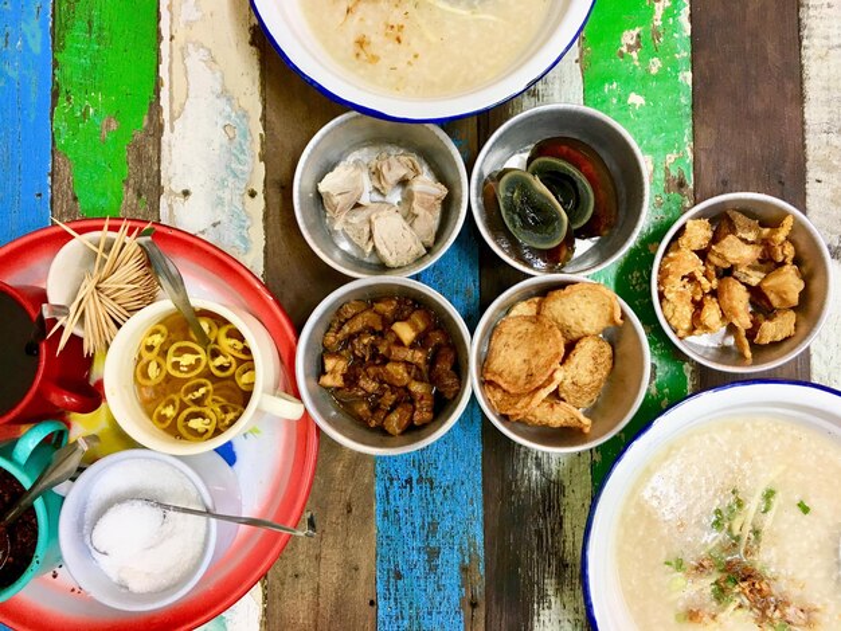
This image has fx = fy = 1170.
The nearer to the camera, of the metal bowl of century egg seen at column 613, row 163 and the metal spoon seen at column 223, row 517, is the metal spoon.
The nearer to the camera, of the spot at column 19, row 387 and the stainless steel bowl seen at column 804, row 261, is the spot at column 19, row 387.
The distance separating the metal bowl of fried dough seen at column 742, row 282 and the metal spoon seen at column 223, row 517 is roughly 0.330 meters.
